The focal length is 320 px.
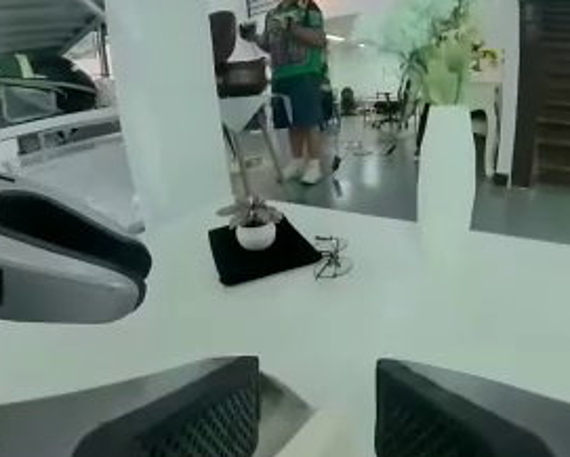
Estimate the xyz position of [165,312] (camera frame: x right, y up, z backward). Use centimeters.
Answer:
(-15.1, -10.6, -38.8)

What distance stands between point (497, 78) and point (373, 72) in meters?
3.489

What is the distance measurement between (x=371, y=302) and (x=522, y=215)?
68.13 inches

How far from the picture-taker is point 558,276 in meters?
0.320

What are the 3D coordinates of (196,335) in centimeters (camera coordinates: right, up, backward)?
(-9.8, -11.8, -34.2)

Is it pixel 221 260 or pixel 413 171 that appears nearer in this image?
pixel 221 260

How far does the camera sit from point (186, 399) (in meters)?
0.070

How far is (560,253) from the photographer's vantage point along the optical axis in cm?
36.2

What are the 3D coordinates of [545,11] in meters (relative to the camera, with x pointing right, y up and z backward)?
(3.134, 2.636, -2.621)

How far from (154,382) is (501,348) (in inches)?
11.90

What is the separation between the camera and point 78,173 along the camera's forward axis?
1022 mm

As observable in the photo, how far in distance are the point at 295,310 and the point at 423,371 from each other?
0.276m

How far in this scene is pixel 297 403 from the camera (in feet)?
0.812

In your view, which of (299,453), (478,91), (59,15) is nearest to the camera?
(299,453)

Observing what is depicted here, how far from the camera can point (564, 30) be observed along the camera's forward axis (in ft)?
7.714

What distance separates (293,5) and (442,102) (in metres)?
2.219

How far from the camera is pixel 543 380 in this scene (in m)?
0.207

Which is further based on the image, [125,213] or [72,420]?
[125,213]

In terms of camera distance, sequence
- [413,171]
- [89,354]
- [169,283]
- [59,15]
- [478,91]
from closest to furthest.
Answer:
[89,354] → [169,283] → [59,15] → [478,91] → [413,171]

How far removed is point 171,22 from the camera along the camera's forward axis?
2.663ft

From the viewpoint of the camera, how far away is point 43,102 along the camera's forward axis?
0.823 metres

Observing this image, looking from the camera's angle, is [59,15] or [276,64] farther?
[276,64]

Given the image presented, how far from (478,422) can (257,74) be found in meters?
1.883
